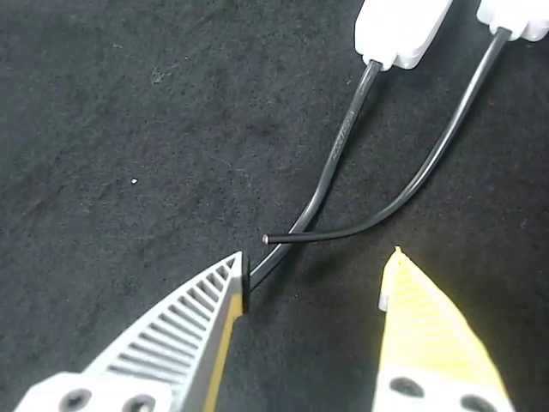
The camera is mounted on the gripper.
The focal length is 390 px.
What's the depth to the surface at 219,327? 0.10 m
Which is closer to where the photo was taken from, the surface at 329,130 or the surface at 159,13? the surface at 329,130
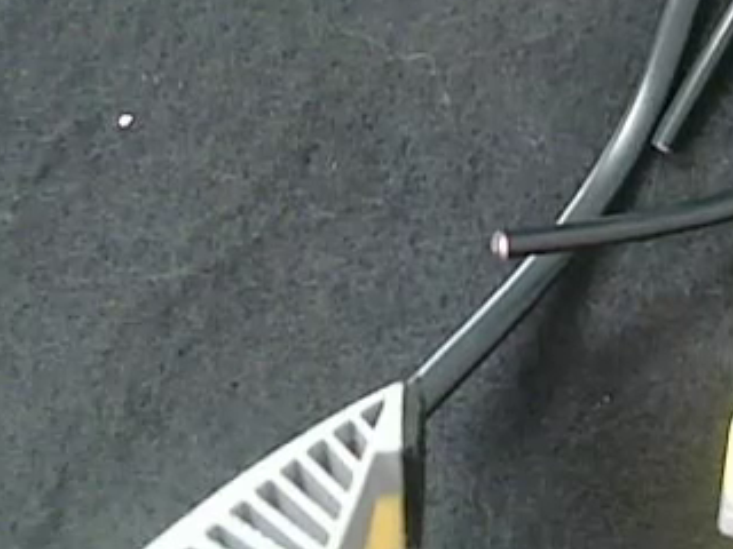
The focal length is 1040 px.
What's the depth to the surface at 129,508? 0.16 m
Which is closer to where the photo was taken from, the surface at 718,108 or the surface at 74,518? the surface at 718,108
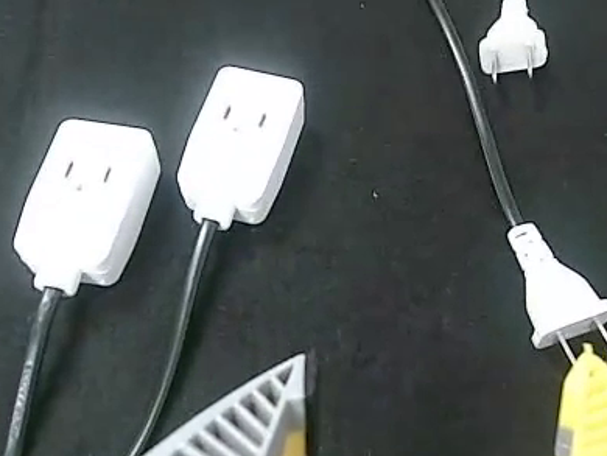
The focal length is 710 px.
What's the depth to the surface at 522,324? 0.21 m
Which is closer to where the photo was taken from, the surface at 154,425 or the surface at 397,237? the surface at 154,425
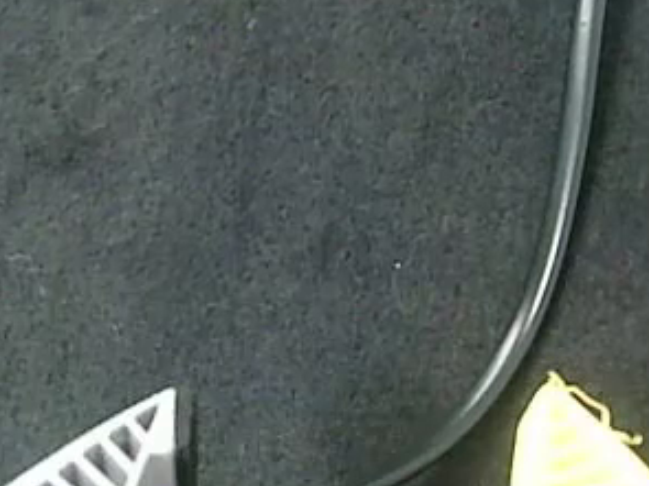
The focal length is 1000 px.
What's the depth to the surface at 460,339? 0.16 m
